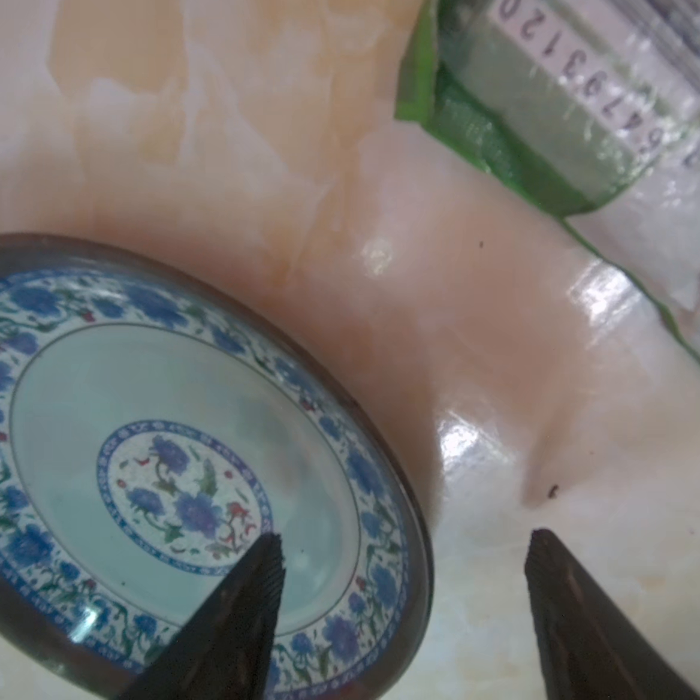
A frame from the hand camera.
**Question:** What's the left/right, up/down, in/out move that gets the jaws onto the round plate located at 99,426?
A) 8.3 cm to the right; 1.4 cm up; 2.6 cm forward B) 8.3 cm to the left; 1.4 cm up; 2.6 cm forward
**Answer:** B

